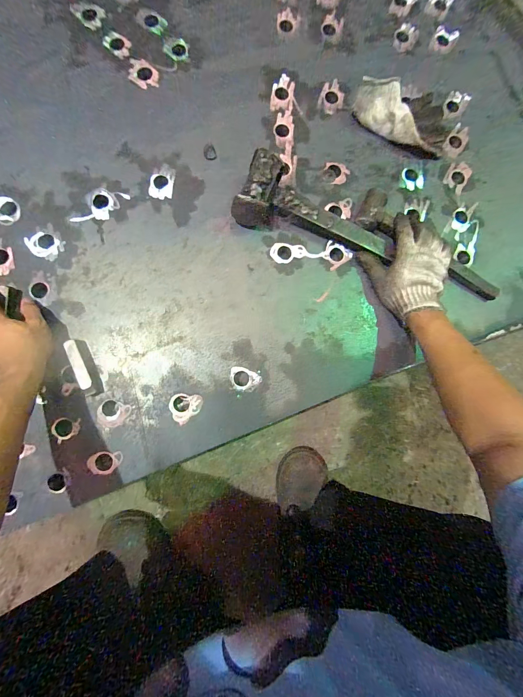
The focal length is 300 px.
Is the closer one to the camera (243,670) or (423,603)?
(243,670)

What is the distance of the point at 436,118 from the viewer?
1.758 feet

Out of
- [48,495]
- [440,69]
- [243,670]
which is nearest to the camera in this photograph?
[243,670]

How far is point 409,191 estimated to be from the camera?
0.522 m

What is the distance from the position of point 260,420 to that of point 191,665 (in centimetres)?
27.2

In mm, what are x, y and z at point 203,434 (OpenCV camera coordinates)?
(-90, 131, 453)

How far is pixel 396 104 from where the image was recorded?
48.9cm

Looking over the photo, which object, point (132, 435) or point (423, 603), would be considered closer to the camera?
point (423, 603)

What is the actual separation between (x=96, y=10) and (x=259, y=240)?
0.465 meters

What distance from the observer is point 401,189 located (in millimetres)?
521

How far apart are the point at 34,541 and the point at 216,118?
83.9 centimetres

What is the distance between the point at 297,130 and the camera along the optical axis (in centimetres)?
51.2

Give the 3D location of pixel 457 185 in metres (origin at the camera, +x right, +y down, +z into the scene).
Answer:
(0.351, -0.291, 0.528)

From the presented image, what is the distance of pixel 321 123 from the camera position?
51.8 centimetres

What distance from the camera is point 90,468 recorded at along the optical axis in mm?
434

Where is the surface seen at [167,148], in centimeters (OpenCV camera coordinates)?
(-15.4, -32.9, 48.6)

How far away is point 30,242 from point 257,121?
0.417 meters

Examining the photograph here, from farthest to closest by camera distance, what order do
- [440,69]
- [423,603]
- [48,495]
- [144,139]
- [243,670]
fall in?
[440,69], [144,139], [48,495], [423,603], [243,670]

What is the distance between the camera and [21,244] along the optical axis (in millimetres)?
454

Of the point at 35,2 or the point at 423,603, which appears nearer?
the point at 423,603

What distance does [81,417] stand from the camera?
44.3cm

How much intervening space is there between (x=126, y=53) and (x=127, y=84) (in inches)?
2.18

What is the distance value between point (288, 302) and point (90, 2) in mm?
596
